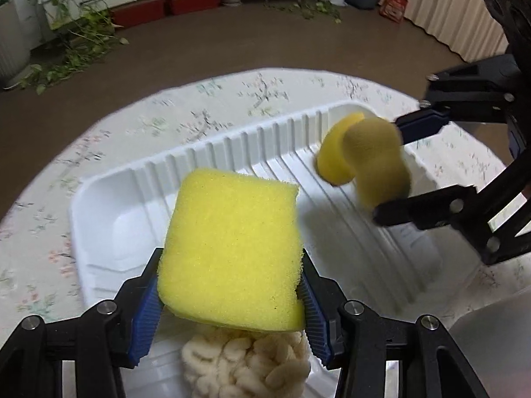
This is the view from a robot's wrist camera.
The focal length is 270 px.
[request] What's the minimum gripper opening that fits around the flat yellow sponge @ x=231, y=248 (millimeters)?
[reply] 52 mm.
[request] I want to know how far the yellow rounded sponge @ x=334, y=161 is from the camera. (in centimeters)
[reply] 20.1 cm.
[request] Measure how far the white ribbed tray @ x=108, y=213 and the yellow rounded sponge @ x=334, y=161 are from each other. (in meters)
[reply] 0.175 m.
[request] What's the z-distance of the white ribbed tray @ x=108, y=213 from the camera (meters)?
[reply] 0.181 m.
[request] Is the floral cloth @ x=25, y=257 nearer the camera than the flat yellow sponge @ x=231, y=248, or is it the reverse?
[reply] The flat yellow sponge.
